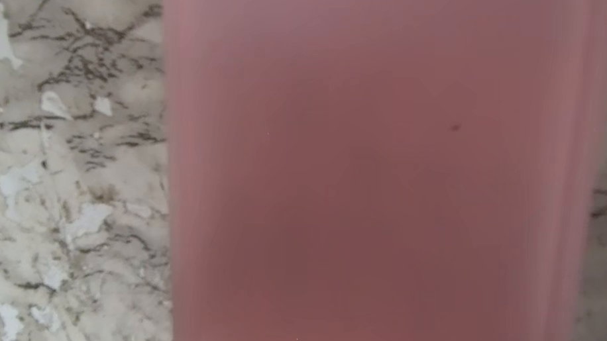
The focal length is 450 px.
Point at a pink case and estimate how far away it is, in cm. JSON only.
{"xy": [397, 289], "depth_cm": 9.6}
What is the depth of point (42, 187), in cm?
11.3
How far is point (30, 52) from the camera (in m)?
0.11
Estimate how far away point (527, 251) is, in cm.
9.0
